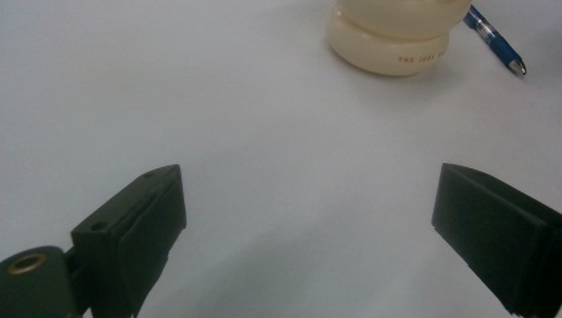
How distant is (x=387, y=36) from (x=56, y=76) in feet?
0.799

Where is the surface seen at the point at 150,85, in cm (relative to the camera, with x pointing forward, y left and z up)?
(20.9, 9.6, 5.4)

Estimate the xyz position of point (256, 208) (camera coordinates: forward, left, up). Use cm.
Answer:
(15.5, 1.3, -2.7)

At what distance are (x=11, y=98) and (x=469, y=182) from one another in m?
0.261

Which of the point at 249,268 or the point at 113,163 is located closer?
the point at 249,268

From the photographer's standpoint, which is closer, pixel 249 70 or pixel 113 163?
pixel 113 163

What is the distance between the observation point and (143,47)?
239 millimetres

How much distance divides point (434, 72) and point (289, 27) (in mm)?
139

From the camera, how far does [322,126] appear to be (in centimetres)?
19.7

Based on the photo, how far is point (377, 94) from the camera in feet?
0.735

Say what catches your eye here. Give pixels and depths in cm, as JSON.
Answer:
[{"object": "pot", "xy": [390, 35], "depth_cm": 20.7}, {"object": "pen", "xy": [497, 40], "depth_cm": 27.8}]

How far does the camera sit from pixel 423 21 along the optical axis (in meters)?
0.195

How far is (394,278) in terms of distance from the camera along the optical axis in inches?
5.38

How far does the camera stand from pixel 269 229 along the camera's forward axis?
0.147 metres

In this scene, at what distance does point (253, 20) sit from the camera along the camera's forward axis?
283 millimetres

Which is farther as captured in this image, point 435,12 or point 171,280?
point 435,12

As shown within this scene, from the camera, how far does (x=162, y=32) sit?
256mm

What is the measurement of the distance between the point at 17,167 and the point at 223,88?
0.130 meters
